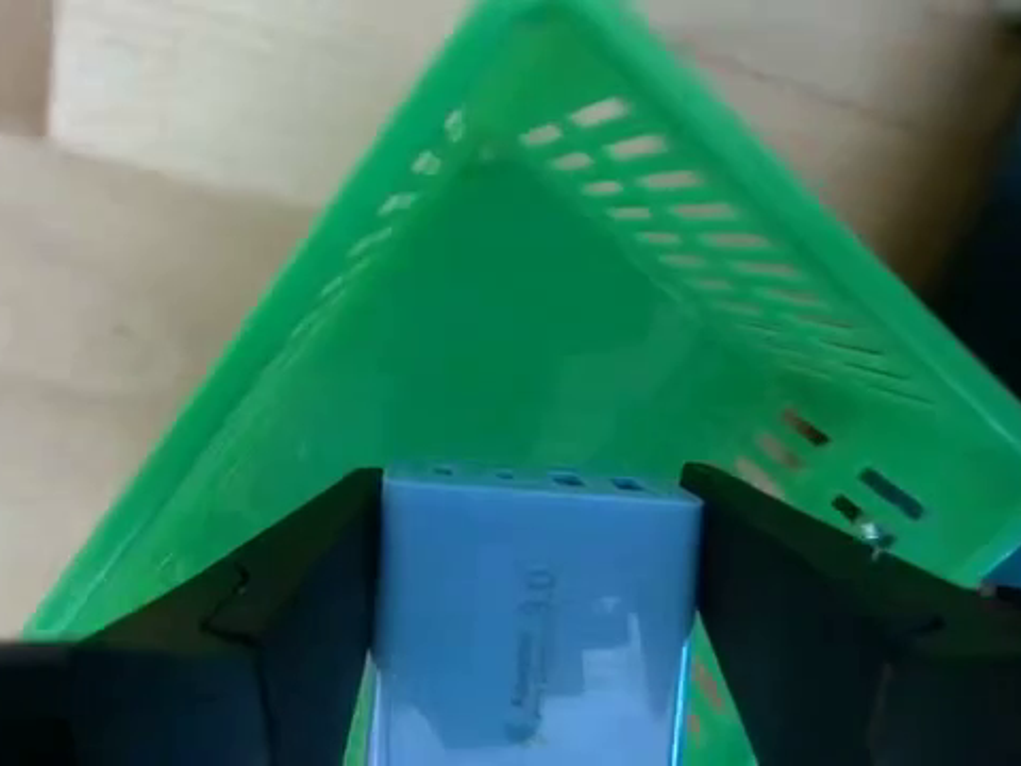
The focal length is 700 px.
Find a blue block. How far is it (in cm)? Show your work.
Location: (537, 564)
Endpoints: (380, 615), (690, 628)
Size in pixels = sqrt((690 - 380)^2 + (628 - 615)^2) = 310 px
Physical size: about 4.3 cm
Depth = focal length * physical size / size in pixels = 700 * 4.3 / 310 = 9.7 cm
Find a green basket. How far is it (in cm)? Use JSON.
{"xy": [575, 294], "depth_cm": 14.4}
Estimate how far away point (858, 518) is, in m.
0.132
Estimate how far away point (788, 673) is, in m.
0.076
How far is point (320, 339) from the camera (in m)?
0.141
